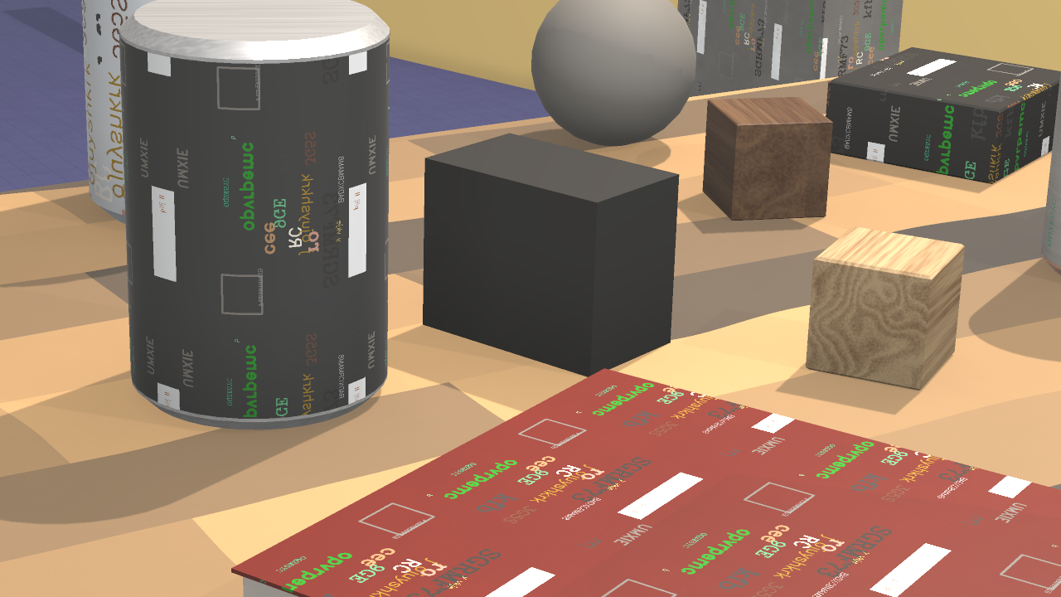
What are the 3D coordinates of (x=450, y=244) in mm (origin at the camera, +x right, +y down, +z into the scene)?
(-25, -17, 685)

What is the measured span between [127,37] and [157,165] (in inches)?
1.39

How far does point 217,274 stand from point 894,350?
20.2cm

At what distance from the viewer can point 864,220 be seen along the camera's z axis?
0.820 metres

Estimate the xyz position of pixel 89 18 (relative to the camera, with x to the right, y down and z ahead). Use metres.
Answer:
(-0.153, -0.097, 0.770)

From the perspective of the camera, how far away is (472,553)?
49.4cm

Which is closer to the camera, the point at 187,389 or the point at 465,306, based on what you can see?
the point at 187,389

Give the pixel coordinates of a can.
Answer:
(256, 208)

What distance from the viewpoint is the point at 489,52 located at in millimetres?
3965

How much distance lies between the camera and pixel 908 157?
0.885 meters

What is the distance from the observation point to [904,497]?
1.734 feet

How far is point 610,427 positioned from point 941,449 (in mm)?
109

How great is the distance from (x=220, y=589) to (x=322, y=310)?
106mm

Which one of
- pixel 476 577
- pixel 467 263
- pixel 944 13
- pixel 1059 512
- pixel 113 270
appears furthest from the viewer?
pixel 944 13

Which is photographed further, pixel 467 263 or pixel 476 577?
pixel 467 263

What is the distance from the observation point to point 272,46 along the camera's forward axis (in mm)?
582

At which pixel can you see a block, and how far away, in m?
(549, 252), 0.660 m

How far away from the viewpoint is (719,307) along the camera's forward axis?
2.378ft

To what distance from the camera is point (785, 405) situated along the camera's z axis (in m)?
0.646
